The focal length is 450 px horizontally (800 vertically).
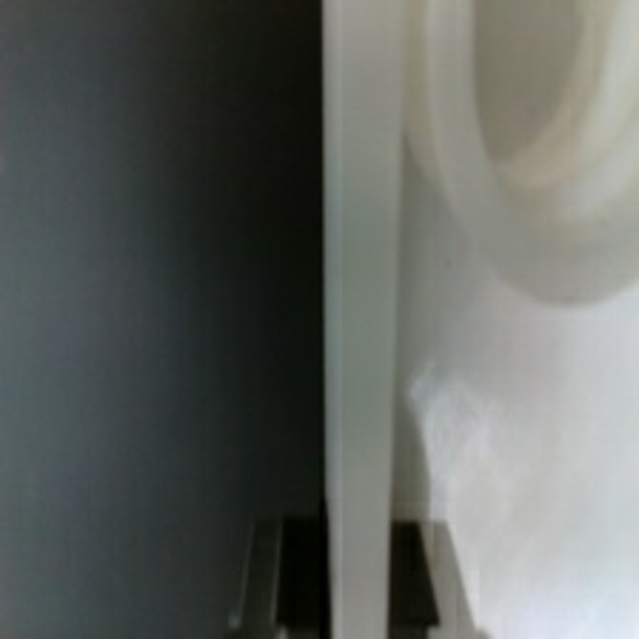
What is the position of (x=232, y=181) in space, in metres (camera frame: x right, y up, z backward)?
(-0.019, 0.016, -0.094)

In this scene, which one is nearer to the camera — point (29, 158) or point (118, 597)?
point (29, 158)

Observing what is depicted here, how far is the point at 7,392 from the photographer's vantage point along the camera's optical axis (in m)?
0.11

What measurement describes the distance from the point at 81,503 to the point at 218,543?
35 millimetres

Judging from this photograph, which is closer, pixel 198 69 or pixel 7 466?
pixel 198 69

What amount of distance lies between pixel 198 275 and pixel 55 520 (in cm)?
5.6

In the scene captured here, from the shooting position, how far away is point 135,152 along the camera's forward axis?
0.307ft

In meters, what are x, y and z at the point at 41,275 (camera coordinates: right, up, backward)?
(-0.063, 0.005, -0.101)

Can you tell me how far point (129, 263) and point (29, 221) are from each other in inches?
0.87

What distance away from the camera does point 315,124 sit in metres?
0.09

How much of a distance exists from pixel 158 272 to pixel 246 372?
23 millimetres

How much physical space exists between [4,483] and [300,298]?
8.1 centimetres

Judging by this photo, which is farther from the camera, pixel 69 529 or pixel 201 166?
pixel 69 529

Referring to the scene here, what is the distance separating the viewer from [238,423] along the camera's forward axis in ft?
0.34

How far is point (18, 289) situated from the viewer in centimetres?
10.2

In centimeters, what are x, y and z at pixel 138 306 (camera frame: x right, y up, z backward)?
(-4.1, 0.1, -10.1)

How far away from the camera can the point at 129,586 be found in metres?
0.12

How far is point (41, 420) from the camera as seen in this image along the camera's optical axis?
4.28 inches

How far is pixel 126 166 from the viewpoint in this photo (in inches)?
3.72

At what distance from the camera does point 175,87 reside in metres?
0.09
